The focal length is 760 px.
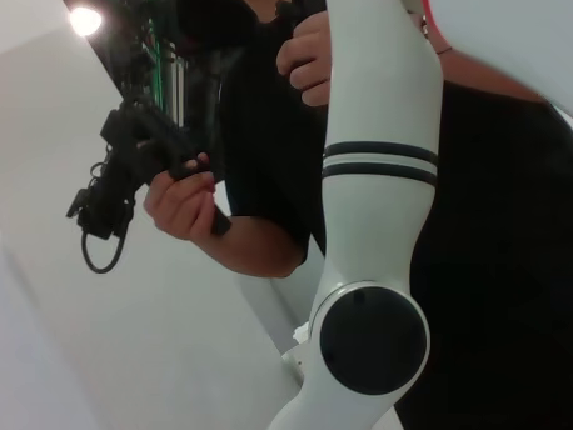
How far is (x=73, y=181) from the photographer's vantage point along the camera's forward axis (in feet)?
6.016

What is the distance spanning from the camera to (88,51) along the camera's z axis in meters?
1.985

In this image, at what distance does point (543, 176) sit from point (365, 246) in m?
0.599

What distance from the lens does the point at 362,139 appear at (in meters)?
0.399

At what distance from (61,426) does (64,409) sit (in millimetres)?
16

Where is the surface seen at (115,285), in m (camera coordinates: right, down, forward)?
(-0.390, 0.162, 1.748)

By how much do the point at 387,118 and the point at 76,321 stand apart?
1.418 metres

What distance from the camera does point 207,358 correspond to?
1.738 meters

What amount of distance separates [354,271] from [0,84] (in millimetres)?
1689

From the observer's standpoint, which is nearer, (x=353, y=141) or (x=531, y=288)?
(x=353, y=141)

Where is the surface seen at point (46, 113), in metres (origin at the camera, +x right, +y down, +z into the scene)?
(-0.583, -0.248, 1.890)

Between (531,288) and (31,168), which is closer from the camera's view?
(531,288)

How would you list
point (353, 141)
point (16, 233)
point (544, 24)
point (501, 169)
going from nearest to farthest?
1. point (544, 24)
2. point (353, 141)
3. point (501, 169)
4. point (16, 233)

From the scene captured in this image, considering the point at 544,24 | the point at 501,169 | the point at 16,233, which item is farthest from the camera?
the point at 16,233

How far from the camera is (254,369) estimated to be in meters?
1.764

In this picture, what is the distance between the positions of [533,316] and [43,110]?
4.471 feet

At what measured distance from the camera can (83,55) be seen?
1.978 metres

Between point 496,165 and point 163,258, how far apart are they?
3.455 feet

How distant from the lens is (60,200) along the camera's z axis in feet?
5.922

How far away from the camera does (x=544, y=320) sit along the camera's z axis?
3.057ft

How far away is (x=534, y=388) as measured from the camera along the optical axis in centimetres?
95.1

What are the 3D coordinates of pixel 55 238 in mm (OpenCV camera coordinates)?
(-528, 54, 1763)

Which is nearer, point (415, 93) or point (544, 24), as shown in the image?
point (544, 24)
